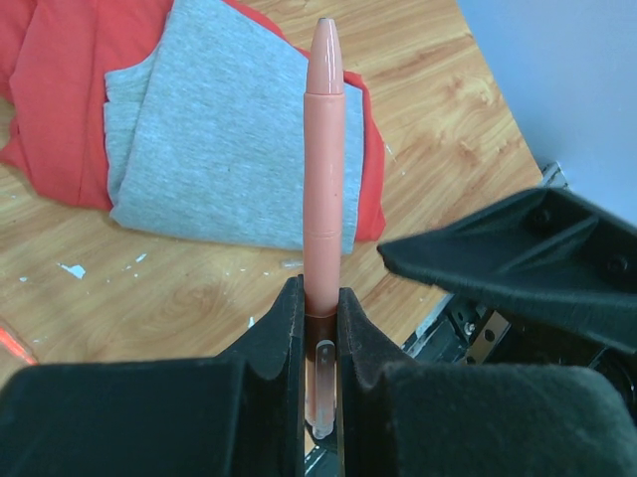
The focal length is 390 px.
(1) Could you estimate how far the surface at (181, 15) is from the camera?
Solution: Roughly 11.5 inches
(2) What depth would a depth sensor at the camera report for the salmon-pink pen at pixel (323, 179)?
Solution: Roughly 4.0 inches
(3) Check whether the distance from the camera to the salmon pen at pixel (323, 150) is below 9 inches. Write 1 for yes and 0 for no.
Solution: 1
